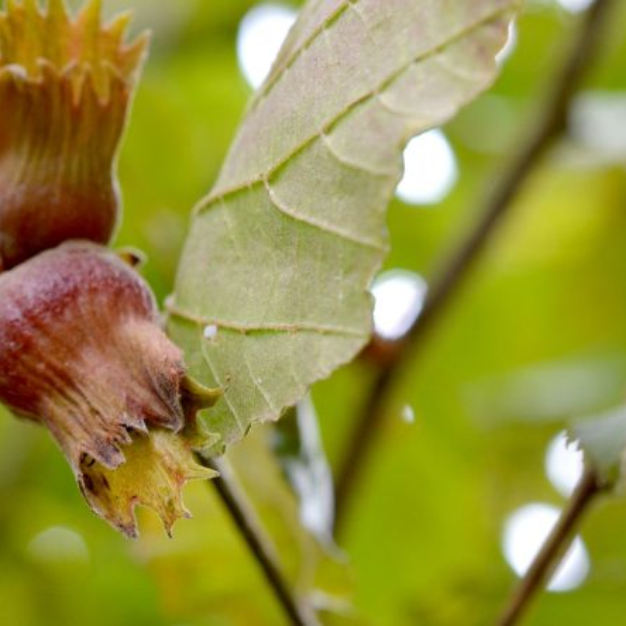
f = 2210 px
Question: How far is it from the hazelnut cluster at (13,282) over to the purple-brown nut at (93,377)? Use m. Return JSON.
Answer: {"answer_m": 0.020}

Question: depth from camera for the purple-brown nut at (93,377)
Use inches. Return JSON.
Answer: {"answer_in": 9.8}

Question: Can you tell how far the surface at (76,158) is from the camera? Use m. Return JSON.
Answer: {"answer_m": 0.271}

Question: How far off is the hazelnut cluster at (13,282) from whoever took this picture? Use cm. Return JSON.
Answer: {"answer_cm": 26.3}

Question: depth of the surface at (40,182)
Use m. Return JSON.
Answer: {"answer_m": 0.271}

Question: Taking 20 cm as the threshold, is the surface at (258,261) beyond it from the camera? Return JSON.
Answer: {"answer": true}

